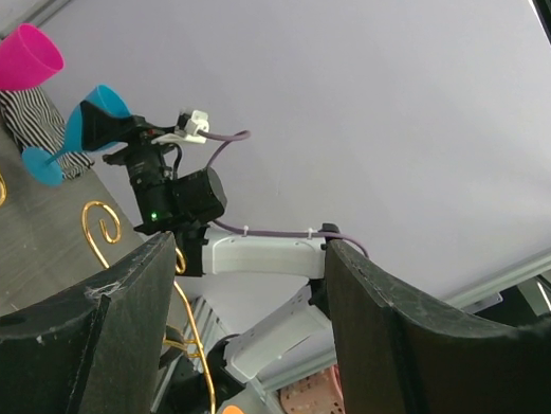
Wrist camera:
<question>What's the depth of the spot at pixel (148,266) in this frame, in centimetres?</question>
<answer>11</answer>
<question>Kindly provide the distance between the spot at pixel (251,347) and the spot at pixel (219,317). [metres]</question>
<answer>0.40</answer>
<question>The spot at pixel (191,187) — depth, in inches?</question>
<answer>22</answer>
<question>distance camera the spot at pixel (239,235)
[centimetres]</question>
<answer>62</answer>
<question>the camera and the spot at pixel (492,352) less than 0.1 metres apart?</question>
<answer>yep</answer>
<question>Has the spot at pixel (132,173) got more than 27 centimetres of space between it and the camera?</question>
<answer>yep</answer>
